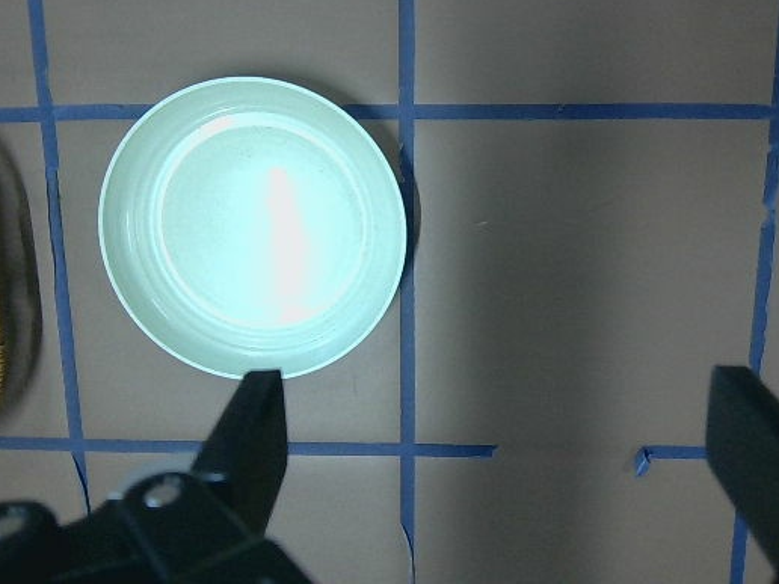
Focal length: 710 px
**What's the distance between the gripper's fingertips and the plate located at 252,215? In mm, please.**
Approximately 341 mm.

